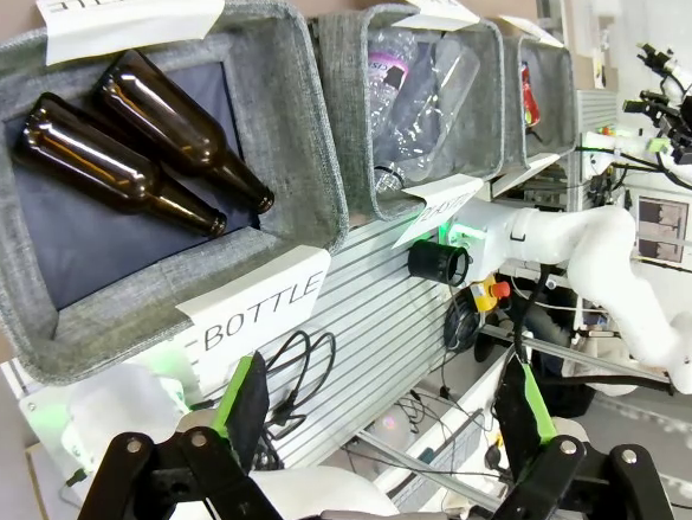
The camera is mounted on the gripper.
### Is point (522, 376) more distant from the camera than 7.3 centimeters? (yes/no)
Yes.

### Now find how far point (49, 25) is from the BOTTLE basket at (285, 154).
24.2 centimeters

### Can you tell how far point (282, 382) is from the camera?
Estimated at 63.0 centimeters.

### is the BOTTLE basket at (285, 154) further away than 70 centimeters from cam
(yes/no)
No.

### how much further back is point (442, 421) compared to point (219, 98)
It's 56.4 centimeters farther away.

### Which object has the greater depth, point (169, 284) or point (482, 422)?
The more distant is point (482, 422).

